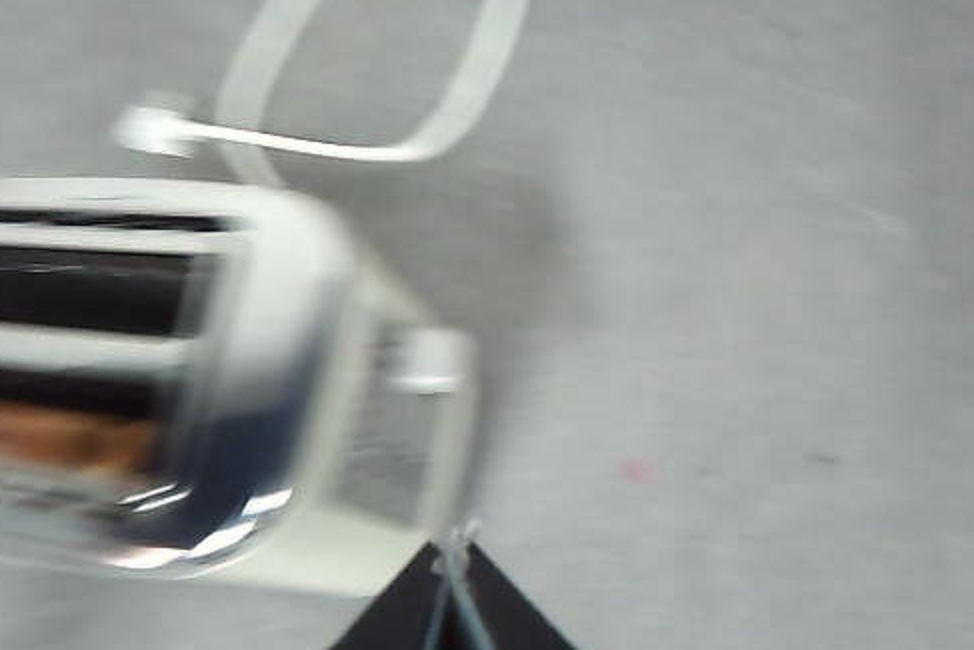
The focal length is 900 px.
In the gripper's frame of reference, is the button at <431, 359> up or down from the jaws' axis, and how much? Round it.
Down by 0.05m

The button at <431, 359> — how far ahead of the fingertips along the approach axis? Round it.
Approx. 0.23m

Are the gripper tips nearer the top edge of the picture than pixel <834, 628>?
Yes

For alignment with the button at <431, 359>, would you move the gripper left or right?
Left

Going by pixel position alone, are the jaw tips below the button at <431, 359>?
Yes

